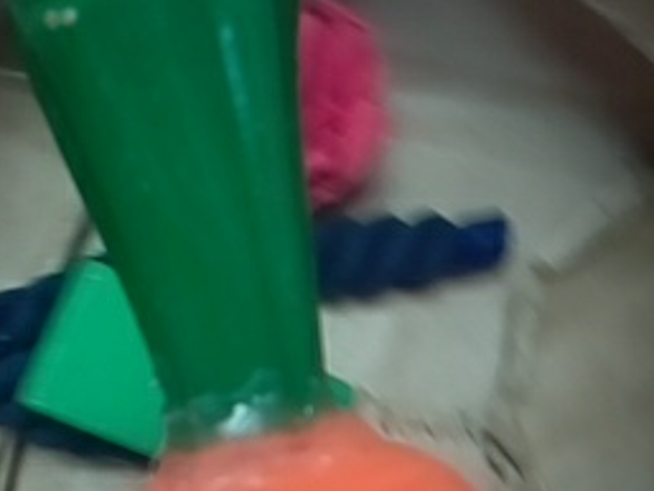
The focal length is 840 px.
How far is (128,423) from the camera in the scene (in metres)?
0.149

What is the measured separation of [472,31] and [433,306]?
0.207 feet

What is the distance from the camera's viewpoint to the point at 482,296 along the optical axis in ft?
0.629

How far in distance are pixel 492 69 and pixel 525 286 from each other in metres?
0.051

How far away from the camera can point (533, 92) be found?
0.657 ft

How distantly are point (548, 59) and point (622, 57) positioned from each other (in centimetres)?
1.6

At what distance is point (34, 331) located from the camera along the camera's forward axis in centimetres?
16.4

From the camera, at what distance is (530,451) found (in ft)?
0.594

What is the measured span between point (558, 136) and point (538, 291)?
3.8cm

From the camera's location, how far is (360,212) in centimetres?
19.5

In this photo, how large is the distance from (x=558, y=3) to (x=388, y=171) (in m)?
0.050

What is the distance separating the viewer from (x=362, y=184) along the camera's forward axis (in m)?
0.197

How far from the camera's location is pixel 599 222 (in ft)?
0.634

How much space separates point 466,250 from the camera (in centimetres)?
18.3

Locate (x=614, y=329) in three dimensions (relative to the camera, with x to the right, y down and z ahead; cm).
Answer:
(6.4, 1.8, 18.7)

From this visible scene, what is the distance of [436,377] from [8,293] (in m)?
0.094

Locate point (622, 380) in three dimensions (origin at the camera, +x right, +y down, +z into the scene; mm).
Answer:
(65, 29, 185)

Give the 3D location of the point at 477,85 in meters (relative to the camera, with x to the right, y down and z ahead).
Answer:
(0.035, -0.037, 0.203)
